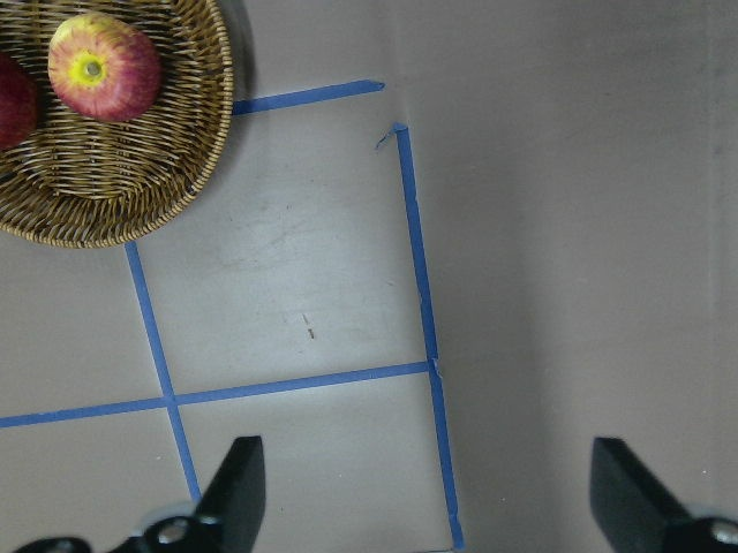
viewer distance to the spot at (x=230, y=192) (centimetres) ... 43.5
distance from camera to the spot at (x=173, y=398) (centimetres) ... 48.3
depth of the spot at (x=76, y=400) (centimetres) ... 48.5
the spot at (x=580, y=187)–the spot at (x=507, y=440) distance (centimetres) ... 23.2
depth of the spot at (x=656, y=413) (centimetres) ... 48.0
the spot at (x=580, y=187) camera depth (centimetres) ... 42.9
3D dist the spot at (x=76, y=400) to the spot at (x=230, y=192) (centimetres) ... 24.2
